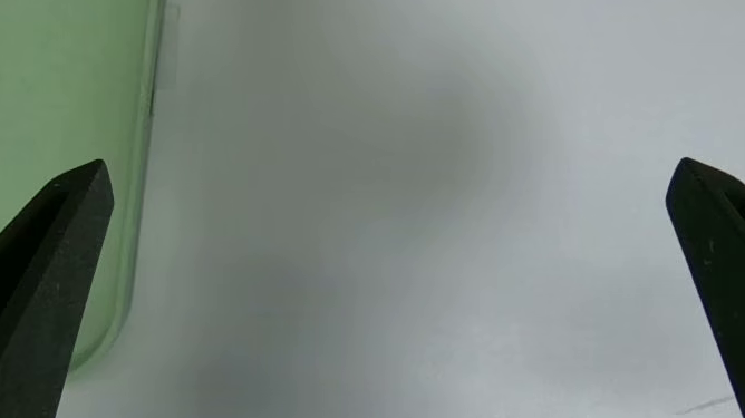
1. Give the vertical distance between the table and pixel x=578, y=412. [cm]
About 0.0 centimetres.
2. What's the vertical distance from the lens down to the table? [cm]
About 25.3 centimetres.
